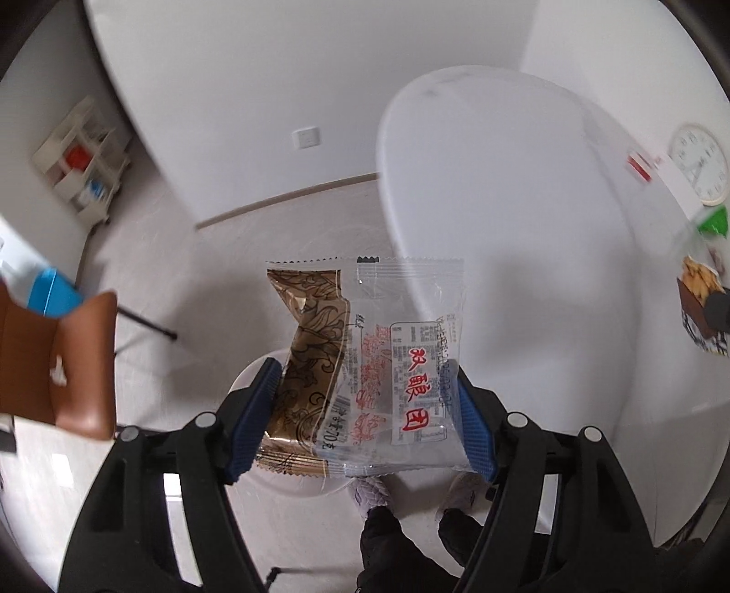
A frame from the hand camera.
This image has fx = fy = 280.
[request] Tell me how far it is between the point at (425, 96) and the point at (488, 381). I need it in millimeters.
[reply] Approximately 473 millimeters.
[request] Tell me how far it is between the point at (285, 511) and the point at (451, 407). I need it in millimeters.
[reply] Approximately 990 millimeters.
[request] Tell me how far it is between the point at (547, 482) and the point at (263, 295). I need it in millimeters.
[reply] Approximately 1074 millimeters.
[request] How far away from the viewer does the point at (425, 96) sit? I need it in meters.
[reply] 0.402 meters.
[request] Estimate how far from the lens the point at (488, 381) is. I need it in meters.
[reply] Looks like 0.207 meters.
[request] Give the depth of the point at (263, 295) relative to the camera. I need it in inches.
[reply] The camera is 42.3 inches from the point at (263, 295).
